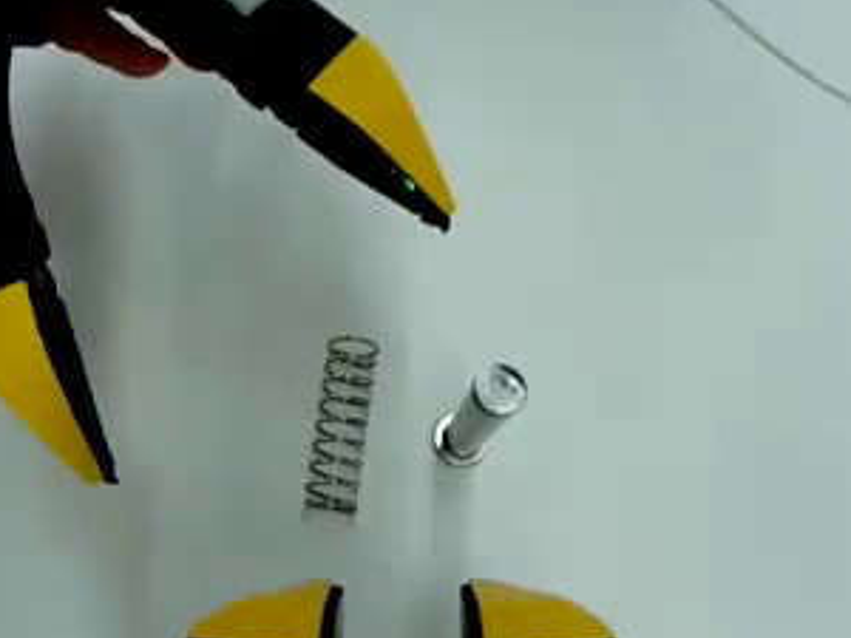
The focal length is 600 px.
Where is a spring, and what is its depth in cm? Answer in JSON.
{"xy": [344, 409], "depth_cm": 18.1}
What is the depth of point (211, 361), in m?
0.18
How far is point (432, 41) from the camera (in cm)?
25.4
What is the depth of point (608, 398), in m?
0.19
